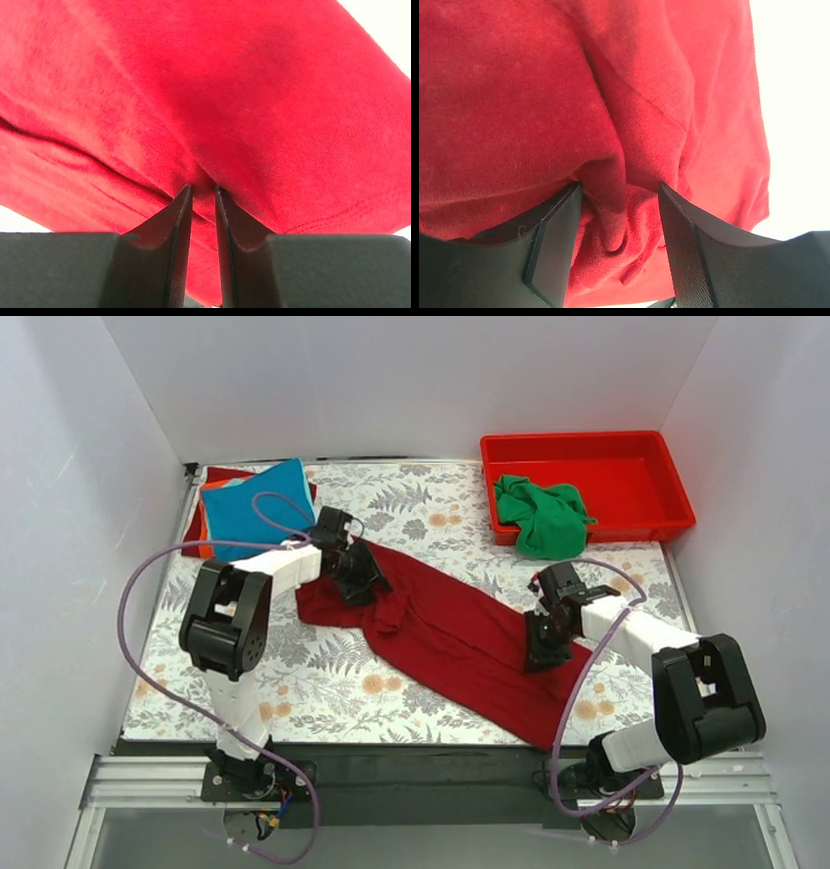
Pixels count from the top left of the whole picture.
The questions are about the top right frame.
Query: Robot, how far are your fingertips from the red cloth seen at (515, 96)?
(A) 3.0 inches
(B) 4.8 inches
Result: A
